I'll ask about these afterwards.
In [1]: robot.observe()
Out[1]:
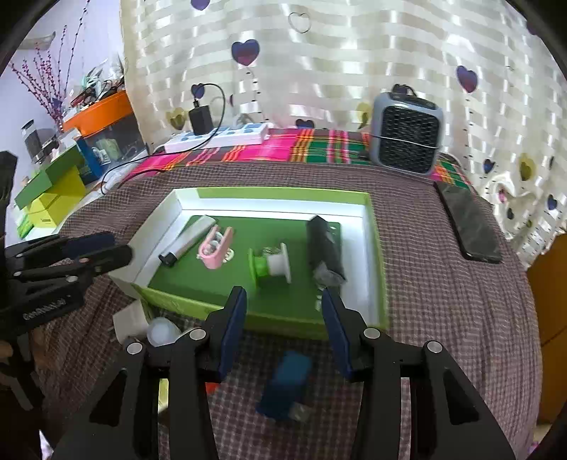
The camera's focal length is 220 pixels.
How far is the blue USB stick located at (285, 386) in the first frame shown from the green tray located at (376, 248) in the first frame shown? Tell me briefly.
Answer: The distance is about 12.6 cm.
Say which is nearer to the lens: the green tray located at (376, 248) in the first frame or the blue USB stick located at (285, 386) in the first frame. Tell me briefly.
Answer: The blue USB stick, by the look of it.
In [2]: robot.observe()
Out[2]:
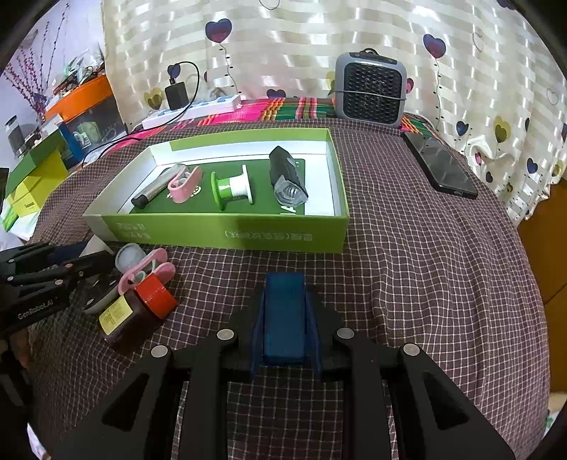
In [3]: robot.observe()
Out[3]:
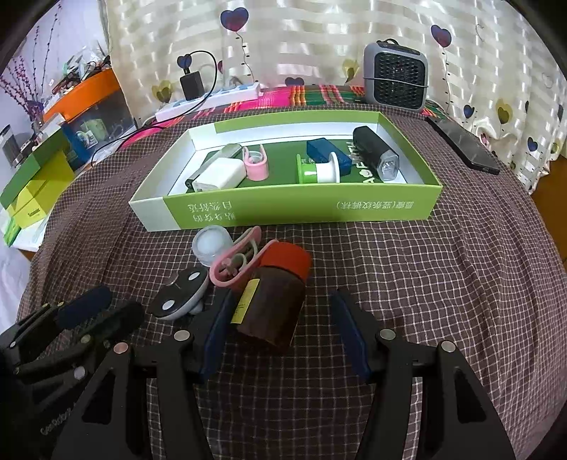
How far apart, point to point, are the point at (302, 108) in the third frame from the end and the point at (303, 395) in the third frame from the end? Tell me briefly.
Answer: About 51.1 cm, straight-line.
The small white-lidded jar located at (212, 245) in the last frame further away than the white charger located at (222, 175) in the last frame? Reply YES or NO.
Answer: NO.
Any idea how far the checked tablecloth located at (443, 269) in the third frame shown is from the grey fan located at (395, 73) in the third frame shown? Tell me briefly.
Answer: 32.4 cm or so.
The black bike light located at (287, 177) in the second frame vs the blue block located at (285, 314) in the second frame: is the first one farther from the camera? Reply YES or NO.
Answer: YES.
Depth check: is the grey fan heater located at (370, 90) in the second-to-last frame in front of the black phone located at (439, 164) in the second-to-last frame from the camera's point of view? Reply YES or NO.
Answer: NO.
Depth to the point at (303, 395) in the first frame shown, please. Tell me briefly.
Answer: Depth: 12.1 cm.
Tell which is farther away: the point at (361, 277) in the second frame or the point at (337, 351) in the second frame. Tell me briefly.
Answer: The more distant is the point at (361, 277) in the second frame.
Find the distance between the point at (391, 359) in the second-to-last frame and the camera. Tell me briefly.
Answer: 6.4 cm or so.
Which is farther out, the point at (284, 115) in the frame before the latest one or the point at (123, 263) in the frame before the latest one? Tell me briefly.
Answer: I think the point at (284, 115) in the frame before the latest one.
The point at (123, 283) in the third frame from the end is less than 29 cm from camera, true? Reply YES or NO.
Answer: YES.
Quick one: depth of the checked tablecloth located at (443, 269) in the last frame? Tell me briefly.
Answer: Depth: 12.1 cm.
